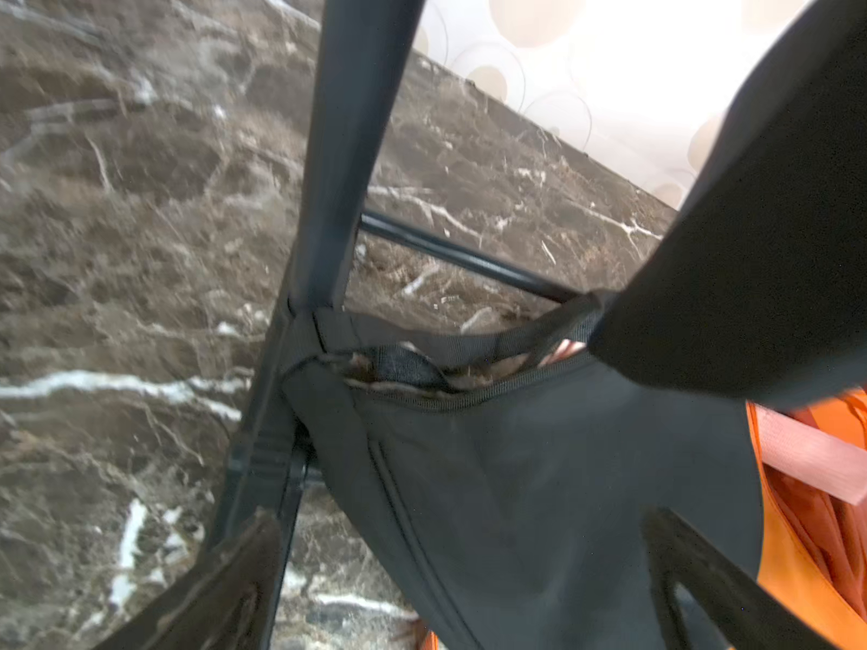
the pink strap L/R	right
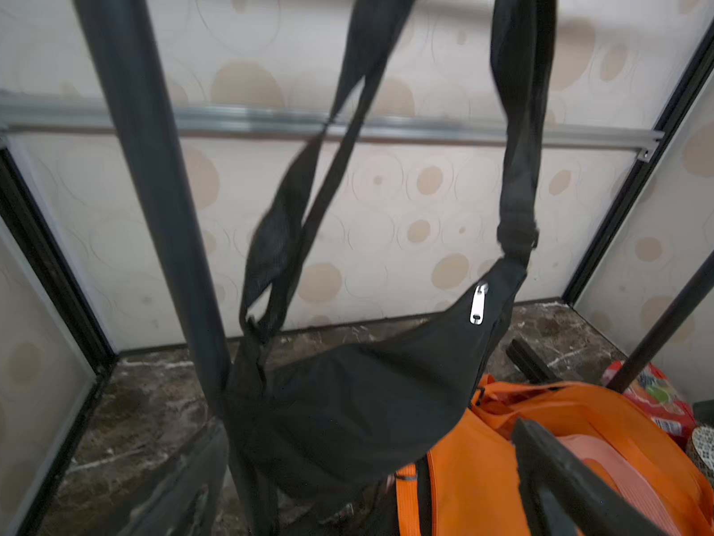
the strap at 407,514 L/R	right
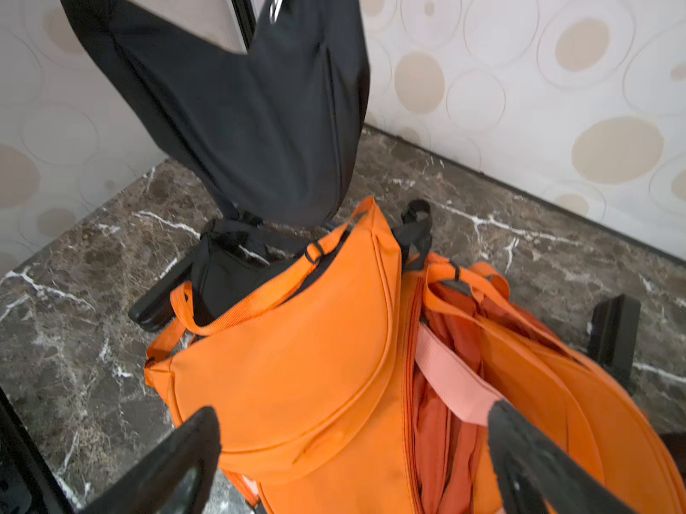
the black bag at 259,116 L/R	left
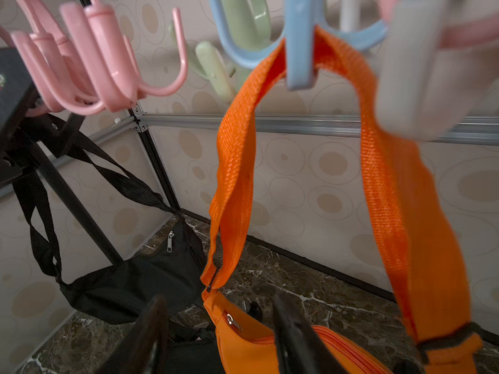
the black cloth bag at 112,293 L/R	left
